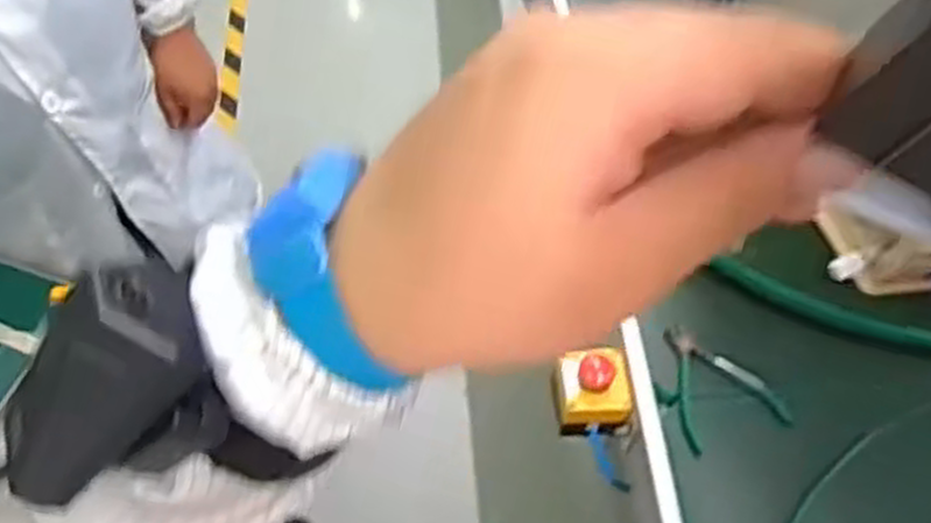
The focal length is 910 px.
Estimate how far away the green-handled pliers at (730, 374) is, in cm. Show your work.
Edges: (659, 398), (782, 399)
Actual size across the line of sight ≈ 13.3 cm
Size in the image = √((782 - 659)² + (399 - 398)²) = 123 px
Depth = focal length × actual size / size in the image = 910 × 13.3 / 123 = 98.4 cm
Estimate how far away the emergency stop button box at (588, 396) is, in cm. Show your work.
Edges: (593, 348), (593, 431)
Actual size across the line of sight ≈ 9.5 cm
Size in the image = 431 - 348 = 83 px
Depth = focal length × actual size / size in the image = 910 × 9.5 / 83 = 104.2 cm
